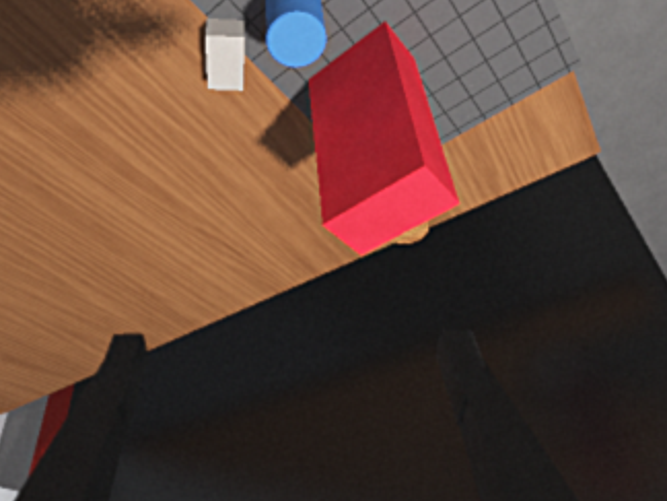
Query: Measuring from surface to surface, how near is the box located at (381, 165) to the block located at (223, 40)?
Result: approximately 6.1 cm
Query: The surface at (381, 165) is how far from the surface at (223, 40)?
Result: approximately 18.0 cm
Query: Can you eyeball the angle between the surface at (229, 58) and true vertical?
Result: approximately 90°
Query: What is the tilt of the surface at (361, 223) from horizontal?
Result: approximately 0°
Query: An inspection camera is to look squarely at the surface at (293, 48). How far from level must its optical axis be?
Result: approximately 90°
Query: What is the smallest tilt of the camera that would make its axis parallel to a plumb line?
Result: approximately 52°
